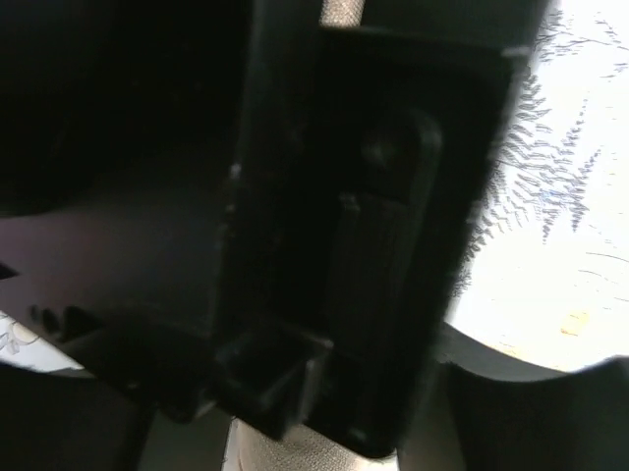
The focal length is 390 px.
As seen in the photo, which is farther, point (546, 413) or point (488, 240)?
point (488, 240)

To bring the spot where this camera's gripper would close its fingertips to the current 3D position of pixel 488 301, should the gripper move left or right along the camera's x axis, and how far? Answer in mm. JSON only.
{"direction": "right", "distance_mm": 88}

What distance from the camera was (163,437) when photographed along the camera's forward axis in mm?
66

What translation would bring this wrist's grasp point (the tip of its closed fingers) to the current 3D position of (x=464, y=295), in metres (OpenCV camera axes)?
(0.074, 0.008, 0.038)

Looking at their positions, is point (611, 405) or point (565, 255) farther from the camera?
point (565, 255)

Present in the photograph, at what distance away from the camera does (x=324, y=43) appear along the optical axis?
0.05 m

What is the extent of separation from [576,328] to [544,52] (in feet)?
0.47

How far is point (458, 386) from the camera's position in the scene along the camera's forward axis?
0.199ft

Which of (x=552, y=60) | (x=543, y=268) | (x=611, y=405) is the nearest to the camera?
(x=611, y=405)

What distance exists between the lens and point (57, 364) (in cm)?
14.8

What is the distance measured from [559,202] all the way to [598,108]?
1.88 inches

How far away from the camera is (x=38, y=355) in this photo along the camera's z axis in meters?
0.14

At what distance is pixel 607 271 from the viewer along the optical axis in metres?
0.21

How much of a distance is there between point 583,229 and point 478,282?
0.07m

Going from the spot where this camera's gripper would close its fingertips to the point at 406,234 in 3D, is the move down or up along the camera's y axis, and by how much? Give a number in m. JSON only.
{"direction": "up", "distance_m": 0.020}

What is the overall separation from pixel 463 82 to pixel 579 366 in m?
0.24

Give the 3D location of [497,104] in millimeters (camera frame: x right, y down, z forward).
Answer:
(19, -14, 40)

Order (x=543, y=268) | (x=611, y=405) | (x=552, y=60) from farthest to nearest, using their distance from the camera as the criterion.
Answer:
1. (x=543, y=268)
2. (x=552, y=60)
3. (x=611, y=405)

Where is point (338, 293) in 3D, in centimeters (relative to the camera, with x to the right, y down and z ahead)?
(0.3, 0.7, 5.3)

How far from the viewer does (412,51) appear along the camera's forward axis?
0.136ft

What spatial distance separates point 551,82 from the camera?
0.17m

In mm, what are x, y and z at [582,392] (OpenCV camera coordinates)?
(26, 15, 38)

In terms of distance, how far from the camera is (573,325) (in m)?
0.21

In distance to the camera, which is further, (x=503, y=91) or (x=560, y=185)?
(x=560, y=185)

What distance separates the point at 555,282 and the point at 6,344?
248 mm

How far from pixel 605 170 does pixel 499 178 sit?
0.06m

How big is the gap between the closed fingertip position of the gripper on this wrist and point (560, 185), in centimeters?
13.6
